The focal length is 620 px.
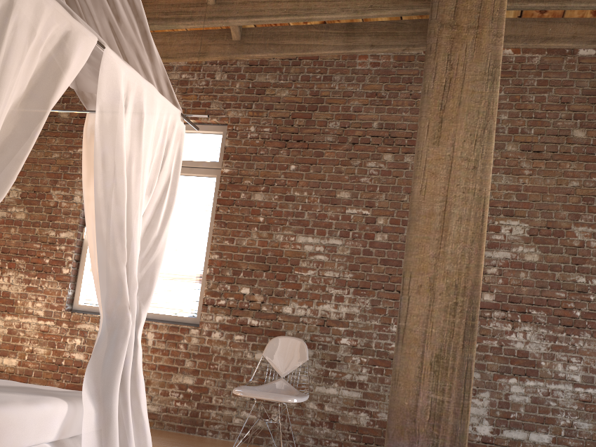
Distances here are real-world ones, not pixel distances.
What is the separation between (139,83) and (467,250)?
1.82 m

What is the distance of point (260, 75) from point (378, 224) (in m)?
1.71

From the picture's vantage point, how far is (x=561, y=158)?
4.76m

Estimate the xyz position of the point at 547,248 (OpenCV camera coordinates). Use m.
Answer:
(1.90, 0.19, 4.65)

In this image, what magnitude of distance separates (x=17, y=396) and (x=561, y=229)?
12.6 ft

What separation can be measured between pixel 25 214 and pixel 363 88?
3.30m

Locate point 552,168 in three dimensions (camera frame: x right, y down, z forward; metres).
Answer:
(1.96, -0.43, 4.76)

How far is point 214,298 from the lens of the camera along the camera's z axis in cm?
523

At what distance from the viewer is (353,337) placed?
4.88 m

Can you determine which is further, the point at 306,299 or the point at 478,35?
the point at 306,299

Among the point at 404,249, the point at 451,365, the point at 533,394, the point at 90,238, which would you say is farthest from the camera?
the point at 404,249

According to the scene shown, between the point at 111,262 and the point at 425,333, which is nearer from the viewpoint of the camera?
the point at 425,333

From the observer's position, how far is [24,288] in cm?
569

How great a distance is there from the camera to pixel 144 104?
3.15 meters

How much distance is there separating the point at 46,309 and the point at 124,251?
2.96 metres

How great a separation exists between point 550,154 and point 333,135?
1.74 metres

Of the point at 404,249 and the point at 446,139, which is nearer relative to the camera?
the point at 446,139

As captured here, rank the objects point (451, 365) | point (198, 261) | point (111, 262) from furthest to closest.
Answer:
1. point (198, 261)
2. point (111, 262)
3. point (451, 365)

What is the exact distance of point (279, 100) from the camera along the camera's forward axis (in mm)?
5435

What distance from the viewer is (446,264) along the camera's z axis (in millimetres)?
2240

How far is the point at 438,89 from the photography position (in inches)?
93.6

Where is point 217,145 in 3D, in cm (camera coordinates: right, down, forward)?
(-72, -69, 560)

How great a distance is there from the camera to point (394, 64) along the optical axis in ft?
17.2
